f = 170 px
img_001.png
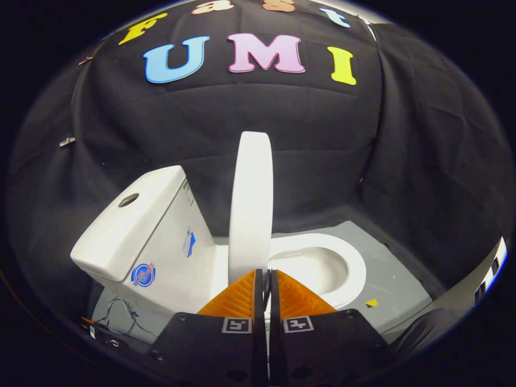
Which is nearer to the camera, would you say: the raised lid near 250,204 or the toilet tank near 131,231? the raised lid
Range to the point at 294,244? 25.1 inches
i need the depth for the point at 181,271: 12.0 inches
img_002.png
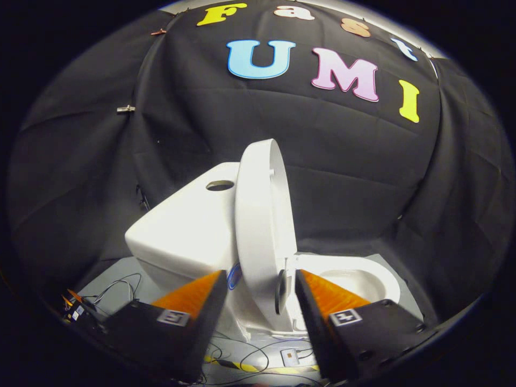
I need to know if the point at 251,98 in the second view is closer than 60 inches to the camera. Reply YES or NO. YES
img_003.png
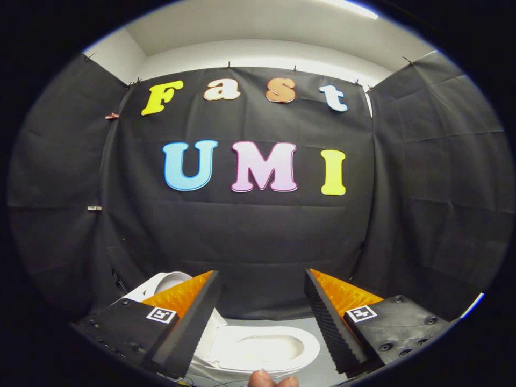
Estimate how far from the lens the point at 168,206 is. 34.7 inches
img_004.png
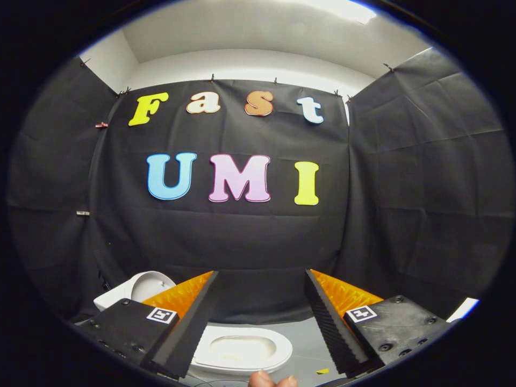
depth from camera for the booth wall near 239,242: 37.2 inches
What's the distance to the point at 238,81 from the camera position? 41.6 inches
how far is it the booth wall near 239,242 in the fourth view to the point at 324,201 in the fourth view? 23.3 inches
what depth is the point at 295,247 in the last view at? 38.9 inches
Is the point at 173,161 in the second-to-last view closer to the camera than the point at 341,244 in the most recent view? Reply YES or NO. YES
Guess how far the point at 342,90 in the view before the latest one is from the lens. 37.6 inches
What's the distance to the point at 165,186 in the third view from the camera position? 34.8 inches
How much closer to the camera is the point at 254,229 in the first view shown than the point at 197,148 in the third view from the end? 26.8 inches
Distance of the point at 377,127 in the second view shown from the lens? 25.8 inches
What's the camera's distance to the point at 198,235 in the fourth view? 36.2 inches
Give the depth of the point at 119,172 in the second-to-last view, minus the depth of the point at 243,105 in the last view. -7.8 inches
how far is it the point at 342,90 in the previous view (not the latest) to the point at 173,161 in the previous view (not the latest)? 51.4 inches
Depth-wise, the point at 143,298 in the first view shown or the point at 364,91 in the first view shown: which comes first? the point at 143,298 in the first view shown
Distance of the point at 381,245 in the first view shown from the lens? 38.0 inches
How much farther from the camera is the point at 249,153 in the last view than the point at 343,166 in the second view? 8.6 inches
